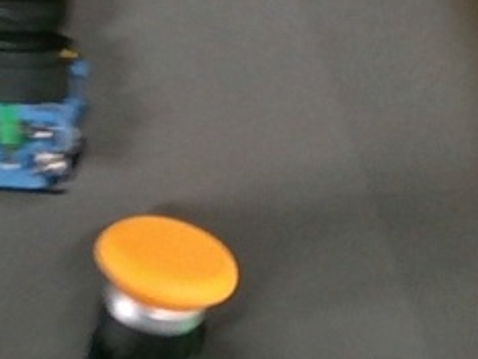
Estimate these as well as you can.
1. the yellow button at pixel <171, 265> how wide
Width-wise, the yellow button at pixel <171, 265> comes in at 4.0 cm.
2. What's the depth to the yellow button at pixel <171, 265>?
Seen from the camera, the yellow button at pixel <171, 265> lies at a depth of 21.6 cm.
